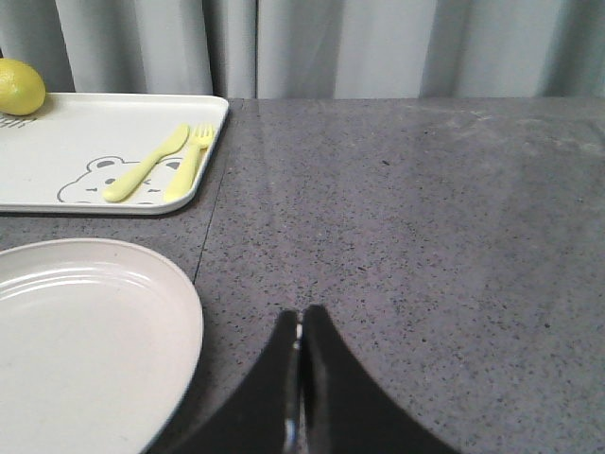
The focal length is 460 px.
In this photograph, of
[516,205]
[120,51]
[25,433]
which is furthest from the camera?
[120,51]

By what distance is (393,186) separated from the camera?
0.45 metres

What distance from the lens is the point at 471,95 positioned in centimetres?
68.0

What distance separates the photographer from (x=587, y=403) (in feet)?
0.85

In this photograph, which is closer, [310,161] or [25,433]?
[25,433]

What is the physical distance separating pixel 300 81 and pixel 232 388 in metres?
0.49

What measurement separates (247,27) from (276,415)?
59.9cm

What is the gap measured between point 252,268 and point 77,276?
123 mm

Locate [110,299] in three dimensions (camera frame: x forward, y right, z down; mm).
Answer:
(318, -129, 56)

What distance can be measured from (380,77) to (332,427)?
637mm

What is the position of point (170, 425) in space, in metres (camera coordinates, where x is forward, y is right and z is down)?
(0.248, -0.068, 0.110)

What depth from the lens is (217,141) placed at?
533 millimetres

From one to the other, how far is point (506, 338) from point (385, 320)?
7.5 centimetres

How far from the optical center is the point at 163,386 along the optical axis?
26.2 centimetres

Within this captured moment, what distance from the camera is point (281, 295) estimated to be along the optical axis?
327 mm

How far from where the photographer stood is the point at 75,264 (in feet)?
1.09

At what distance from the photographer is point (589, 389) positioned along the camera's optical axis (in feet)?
0.87

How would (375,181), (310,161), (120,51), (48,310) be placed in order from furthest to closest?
1. (120,51)
2. (310,161)
3. (375,181)
4. (48,310)

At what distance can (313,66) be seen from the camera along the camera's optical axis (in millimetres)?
651

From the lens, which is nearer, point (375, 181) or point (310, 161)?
point (375, 181)

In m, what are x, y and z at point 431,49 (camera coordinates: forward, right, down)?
(0.627, 0.176, -0.222)

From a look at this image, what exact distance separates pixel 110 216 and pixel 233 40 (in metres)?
0.32
